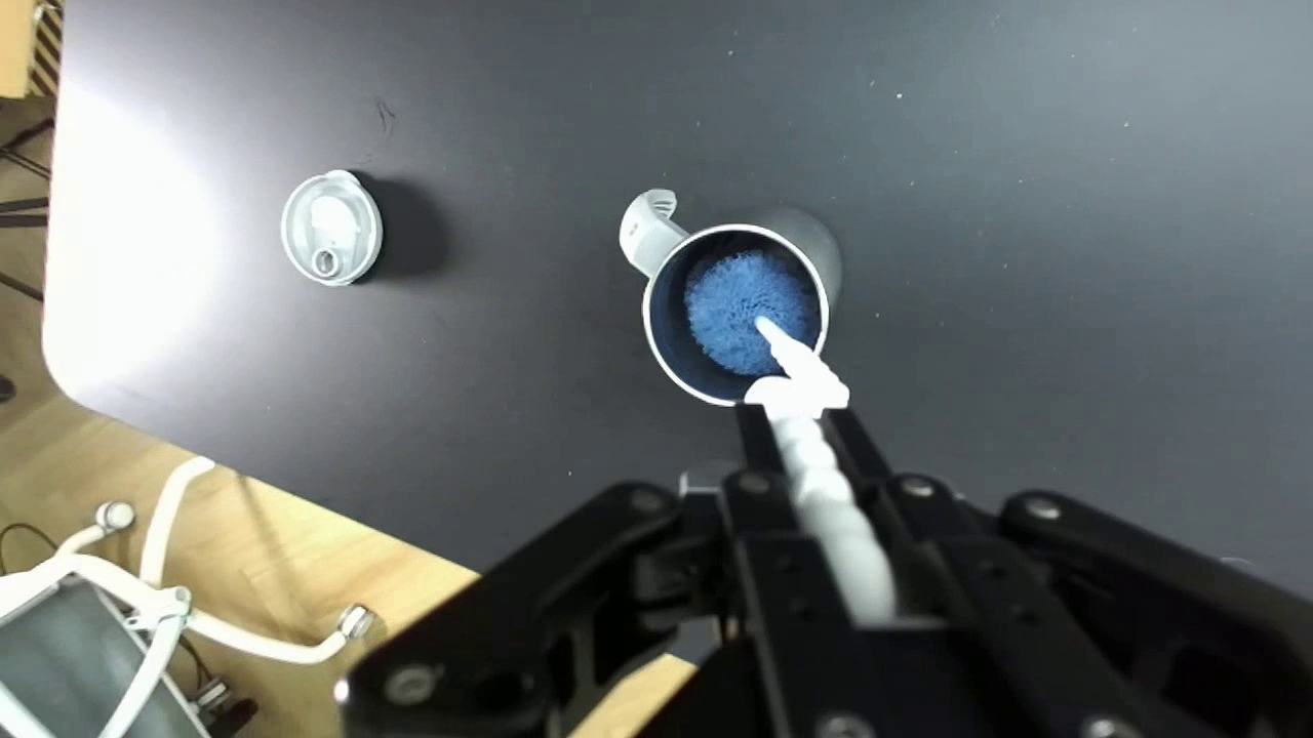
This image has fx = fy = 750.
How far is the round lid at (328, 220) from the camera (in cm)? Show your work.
Real size ≈ 9.3 cm
Endpoints: (314, 176), (349, 284)
Apparent size = √((349 - 314)² + (284 - 176)²) = 114 px
Depth = focal length × real size / apparent size = 750 × 9.3 / 114 = 61.2 cm
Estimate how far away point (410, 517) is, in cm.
68.8
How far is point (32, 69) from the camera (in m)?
1.397
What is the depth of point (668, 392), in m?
0.607
